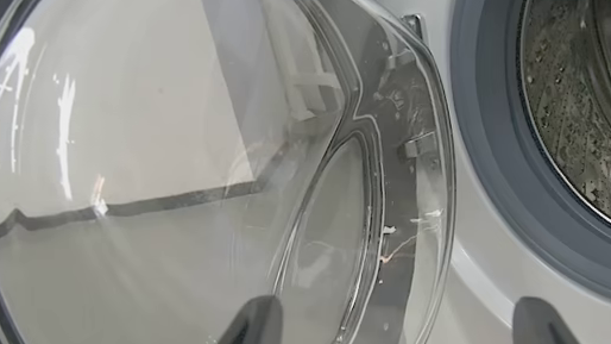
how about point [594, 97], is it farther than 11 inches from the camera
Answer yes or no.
yes
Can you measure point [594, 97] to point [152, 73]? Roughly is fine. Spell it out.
twenty-two inches
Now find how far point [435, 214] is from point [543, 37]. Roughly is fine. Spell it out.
fourteen inches
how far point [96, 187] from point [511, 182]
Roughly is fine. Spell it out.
thirteen inches
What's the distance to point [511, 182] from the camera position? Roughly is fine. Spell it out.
eighteen inches
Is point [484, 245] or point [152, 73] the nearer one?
point [152, 73]
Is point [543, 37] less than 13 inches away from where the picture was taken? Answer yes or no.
no
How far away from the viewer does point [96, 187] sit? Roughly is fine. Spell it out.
nine inches
